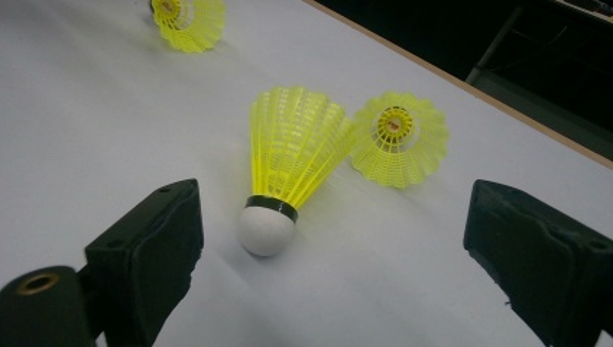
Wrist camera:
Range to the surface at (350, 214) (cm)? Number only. 19.4
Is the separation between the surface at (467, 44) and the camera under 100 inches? yes
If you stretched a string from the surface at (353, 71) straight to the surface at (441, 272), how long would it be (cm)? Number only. 24.2
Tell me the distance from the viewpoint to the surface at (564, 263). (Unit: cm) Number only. 6.3
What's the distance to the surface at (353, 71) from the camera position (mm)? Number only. 350
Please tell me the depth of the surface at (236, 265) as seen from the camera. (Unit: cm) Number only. 15.1
